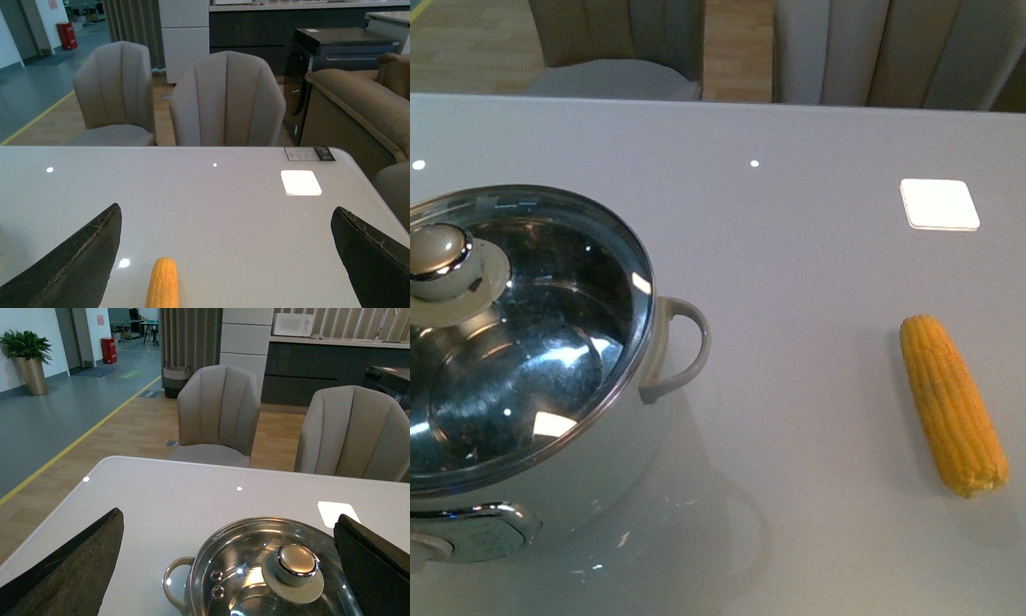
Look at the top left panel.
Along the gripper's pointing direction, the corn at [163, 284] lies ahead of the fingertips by 14.9 cm.
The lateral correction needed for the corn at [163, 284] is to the left.
